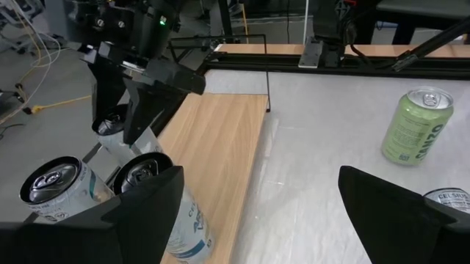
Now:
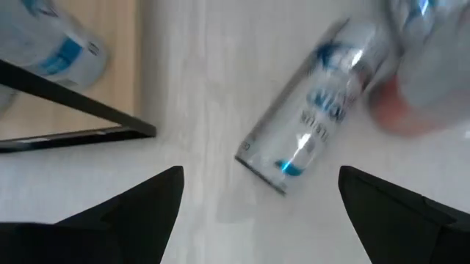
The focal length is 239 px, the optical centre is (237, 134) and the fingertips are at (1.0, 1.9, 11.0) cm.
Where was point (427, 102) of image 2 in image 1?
out of view
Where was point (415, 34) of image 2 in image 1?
out of view
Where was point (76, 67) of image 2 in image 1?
[195, 256]
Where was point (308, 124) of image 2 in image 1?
out of view
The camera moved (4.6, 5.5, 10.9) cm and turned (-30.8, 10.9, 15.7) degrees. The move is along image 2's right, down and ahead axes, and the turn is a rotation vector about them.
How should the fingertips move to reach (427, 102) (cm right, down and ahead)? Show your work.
In image 1: out of view, so can't triangulate
Depth by eye ≈ 15.6 cm
Right of the camera ≈ 12.6 cm
Down from the camera ≈ -2.1 cm
From the fingertips = (right, down, depth) − fingertips = (12.6, -2.1, 15.6) − (1.0, 1.9, 11.0) = (11.6, -4.0, 4.6) cm
Would closing now pinch that exact spot? no
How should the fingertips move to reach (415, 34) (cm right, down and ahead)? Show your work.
In image 1: out of view, so can't triangulate
Depth by eye ≈ 20.2 cm
Right of the camera ≈ 15.3 cm
Down from the camera ≈ -8.6 cm
From the fingertips = (right, down, depth) − fingertips = (15.3, -8.6, 20.2) − (1.0, 1.9, 11.0) = (14.3, -10.5, 9.2) cm
Would closing now pinch that exact spot? no
